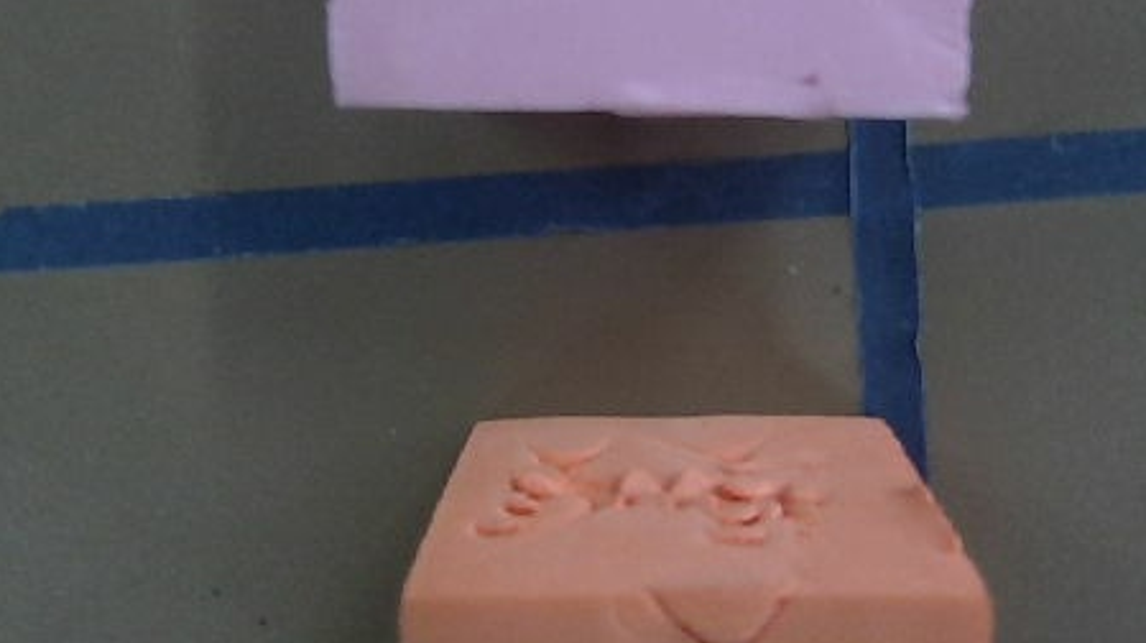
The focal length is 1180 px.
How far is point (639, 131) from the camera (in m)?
0.175
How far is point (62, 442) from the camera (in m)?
0.179
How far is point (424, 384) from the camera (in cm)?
17.9
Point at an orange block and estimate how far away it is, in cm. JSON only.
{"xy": [733, 590], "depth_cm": 12.4}
